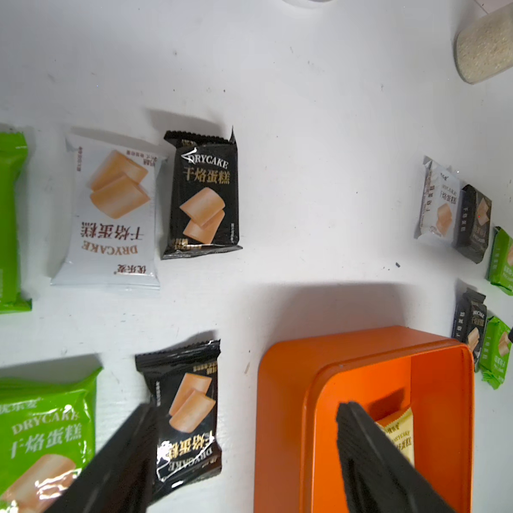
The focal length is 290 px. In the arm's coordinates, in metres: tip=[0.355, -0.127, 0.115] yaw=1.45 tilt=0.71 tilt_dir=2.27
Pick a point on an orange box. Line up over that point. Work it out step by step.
Orange box: pixel (288, 378)
Where the gripper would land: (169, 340)
Gap right in the image ≈ 0.066 m
Gap up in the image ≈ -0.023 m
Image right, in the arm's axes = (cos(yaw), sin(yaw)) = (cos(1.45), sin(1.45)) = (0.121, 0.993)
Image up, in the arm's axes = (-sin(yaw), cos(yaw)) = (-0.993, 0.121)
Move = gap right × image right + gap up × image up = 0.066 × (0.121, 0.993) + (-0.023) × (-0.993, 0.121) = (0.031, 0.063) m
New position = tip + move = (0.355, -0.127) + (0.031, 0.063) = (0.386, -0.064) m
Length of the move = √(0.031² + 0.063²) = 0.070 m
Already lined up (within 0.02 m)? 0.070 ≥ 0.02, so no
